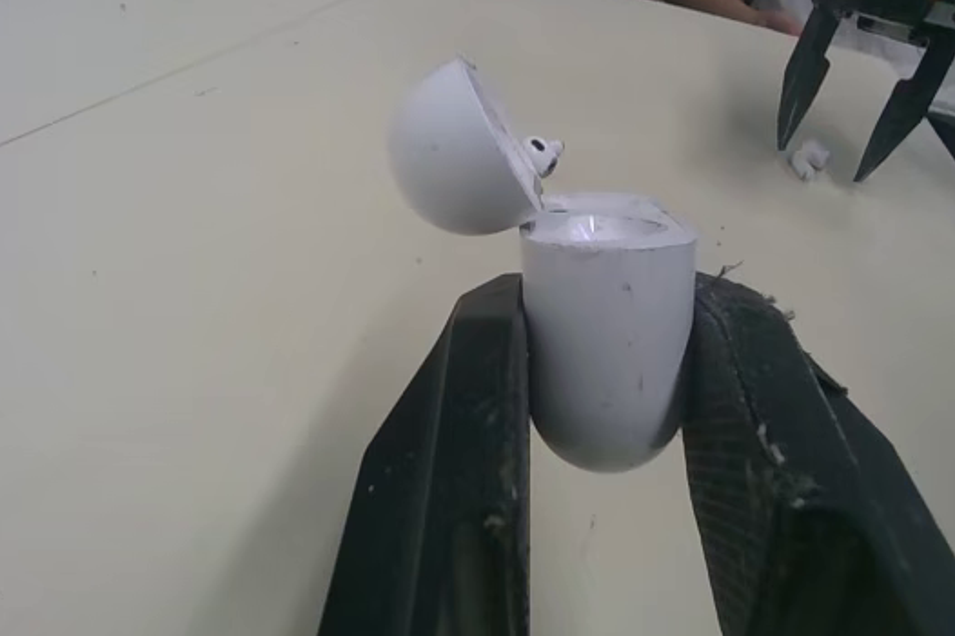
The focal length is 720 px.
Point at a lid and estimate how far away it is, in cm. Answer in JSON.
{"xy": [465, 175], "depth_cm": 8.0}
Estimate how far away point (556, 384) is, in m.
0.078
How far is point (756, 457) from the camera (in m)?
0.062
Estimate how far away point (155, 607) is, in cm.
14.1
